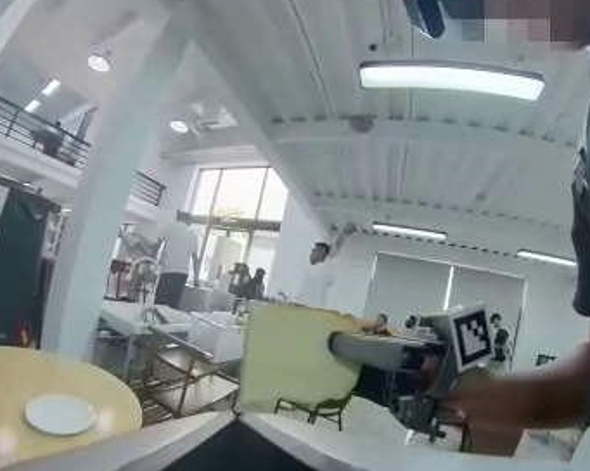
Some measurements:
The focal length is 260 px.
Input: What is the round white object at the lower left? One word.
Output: Plate
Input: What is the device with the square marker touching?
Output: It seems to be touching a flat, pale yellow, squarish piece.
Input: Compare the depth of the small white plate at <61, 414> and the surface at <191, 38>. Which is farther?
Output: surface at <191, 38>
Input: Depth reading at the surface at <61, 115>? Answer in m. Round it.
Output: 5.1
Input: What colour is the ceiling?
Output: The ceiling is white.
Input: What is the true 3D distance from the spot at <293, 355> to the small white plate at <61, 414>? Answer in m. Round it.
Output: 0.5
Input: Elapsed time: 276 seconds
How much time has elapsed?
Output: 276 seconds have elapsed.
